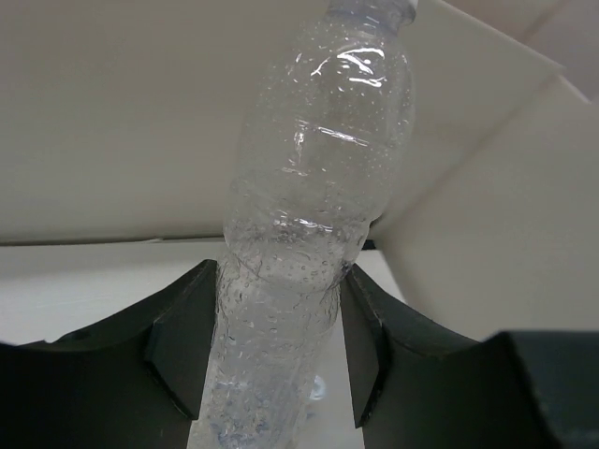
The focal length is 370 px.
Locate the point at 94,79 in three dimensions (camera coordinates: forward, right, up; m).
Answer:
(0.381, -0.208, 0.155)

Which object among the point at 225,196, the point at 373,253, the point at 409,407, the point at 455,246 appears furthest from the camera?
the point at 373,253

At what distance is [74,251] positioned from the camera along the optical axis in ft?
1.936

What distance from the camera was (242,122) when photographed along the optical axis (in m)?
0.503

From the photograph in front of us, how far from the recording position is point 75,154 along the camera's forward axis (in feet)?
1.492

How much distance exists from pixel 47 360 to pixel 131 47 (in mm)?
397

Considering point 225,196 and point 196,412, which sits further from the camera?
point 225,196

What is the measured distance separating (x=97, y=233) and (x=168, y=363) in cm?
59.1

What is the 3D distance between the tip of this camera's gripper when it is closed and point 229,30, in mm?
331

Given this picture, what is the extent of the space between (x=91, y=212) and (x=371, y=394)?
0.573 meters

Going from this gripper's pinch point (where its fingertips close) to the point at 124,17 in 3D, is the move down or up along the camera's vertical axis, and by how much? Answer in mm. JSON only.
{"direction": "up", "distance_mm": 214}

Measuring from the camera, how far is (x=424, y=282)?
934mm

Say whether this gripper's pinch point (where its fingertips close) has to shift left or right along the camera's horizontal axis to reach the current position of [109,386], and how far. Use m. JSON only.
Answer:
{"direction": "left", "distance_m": 0.026}

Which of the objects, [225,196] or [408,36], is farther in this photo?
[225,196]

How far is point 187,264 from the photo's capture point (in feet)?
2.218

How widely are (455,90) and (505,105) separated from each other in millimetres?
158

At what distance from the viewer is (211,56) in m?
0.403

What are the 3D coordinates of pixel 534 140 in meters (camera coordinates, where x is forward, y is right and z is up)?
(0.709, 0.473, 0.170)

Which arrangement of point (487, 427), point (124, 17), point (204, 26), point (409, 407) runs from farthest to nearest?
point (204, 26) → point (124, 17) → point (409, 407) → point (487, 427)

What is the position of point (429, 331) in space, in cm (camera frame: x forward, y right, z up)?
(7.8, 2.9, -2.2)

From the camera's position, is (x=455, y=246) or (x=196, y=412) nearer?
(x=196, y=412)

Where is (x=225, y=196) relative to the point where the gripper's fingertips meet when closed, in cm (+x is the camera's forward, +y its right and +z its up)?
(48.7, -11.1, 7.1)

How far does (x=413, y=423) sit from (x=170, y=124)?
0.467 metres

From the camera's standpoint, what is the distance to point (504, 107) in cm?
68.9

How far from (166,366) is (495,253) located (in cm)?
83.6

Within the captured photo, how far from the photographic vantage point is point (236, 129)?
50.9 cm

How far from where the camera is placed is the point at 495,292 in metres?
0.783
